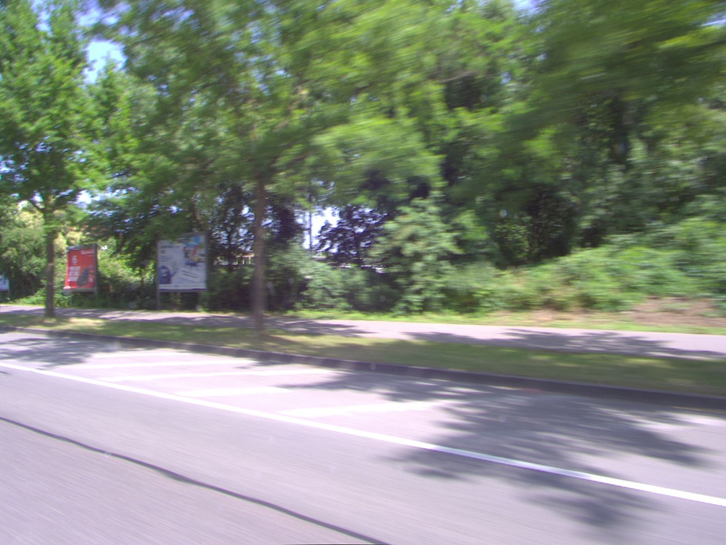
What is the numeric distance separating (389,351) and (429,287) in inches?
245

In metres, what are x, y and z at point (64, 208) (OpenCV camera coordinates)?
(-9.42, -1.93, 13.52)

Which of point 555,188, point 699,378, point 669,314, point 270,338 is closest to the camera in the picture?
point 699,378

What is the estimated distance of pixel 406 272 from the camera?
1607cm

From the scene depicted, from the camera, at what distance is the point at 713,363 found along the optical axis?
7.60 metres

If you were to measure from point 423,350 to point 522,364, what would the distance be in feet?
6.69

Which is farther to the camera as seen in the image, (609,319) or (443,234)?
(443,234)

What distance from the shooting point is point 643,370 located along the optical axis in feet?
23.9

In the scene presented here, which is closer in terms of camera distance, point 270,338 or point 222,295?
point 270,338

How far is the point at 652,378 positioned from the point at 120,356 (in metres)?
9.41

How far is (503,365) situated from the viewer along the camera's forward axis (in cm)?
765

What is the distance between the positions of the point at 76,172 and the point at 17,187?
5.60 feet

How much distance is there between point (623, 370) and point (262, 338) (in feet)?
23.8

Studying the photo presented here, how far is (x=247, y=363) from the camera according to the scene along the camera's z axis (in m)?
8.42

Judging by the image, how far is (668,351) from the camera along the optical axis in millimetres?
8758

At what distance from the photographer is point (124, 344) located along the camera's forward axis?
10798 mm

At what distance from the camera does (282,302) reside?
1812 cm

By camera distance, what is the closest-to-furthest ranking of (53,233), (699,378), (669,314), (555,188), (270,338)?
1. (699,378)
2. (270,338)
3. (669,314)
4. (53,233)
5. (555,188)

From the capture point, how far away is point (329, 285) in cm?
1698

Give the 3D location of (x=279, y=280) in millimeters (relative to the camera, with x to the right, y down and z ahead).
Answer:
(-3362, 302, 17658)

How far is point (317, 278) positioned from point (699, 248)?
39.9ft

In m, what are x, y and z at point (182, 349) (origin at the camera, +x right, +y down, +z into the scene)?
(-4.19, 1.71, 10.07)

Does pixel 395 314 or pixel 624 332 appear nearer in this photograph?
pixel 624 332
